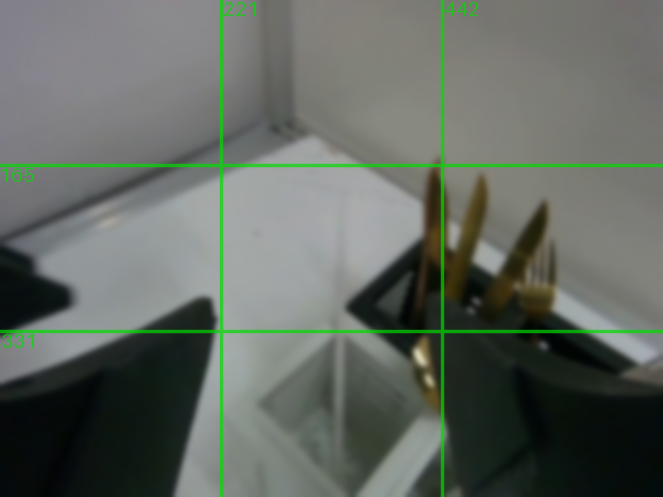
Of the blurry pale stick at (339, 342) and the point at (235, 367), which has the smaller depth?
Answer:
The blurry pale stick at (339, 342).
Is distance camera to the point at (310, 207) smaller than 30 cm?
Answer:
No.
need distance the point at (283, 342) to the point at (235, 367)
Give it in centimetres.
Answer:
Approx. 5.2 cm.
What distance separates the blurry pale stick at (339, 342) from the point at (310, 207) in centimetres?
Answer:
Approx. 31.0 cm.
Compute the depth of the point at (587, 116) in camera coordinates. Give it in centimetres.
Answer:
Approx. 40.6 cm.
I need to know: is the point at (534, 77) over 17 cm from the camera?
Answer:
Yes.
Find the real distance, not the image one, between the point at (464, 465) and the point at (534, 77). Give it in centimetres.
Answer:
Approx. 43.3 cm.
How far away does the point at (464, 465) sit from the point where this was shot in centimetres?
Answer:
Approx. 10.7 cm.
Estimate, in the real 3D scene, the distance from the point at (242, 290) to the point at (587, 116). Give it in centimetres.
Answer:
Approx. 40.0 cm.
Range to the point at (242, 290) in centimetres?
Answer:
Approx. 45.5 cm.
